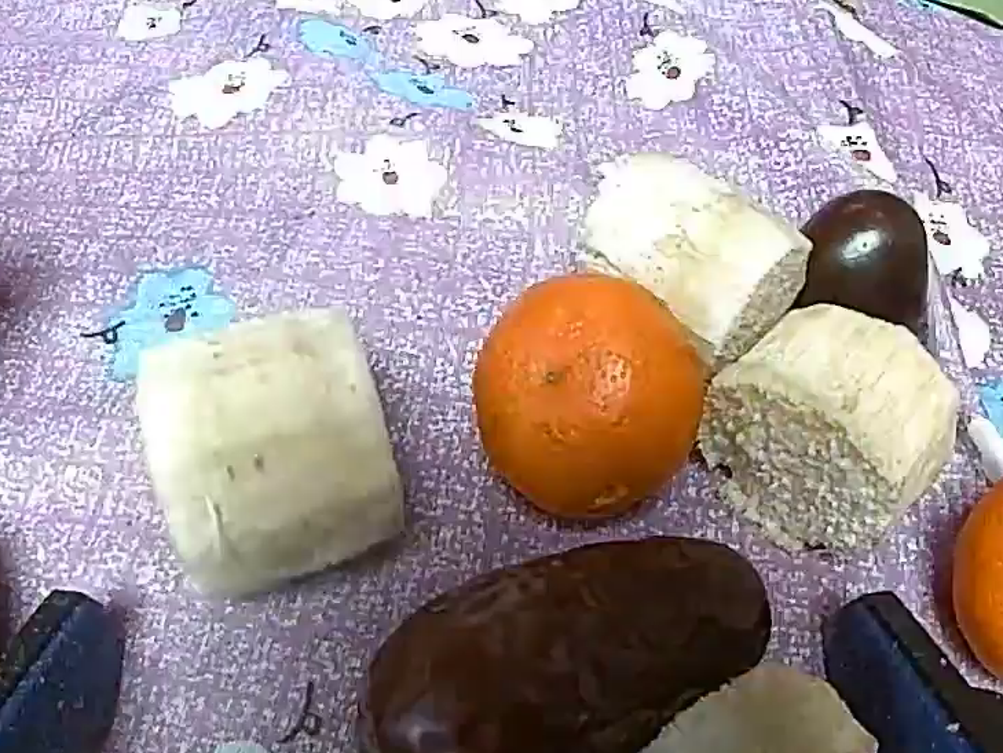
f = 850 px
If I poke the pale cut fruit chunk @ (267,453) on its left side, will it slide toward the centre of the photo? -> yes
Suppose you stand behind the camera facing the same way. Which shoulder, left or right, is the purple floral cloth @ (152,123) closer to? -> left
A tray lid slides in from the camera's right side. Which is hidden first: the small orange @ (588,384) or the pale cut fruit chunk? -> the small orange
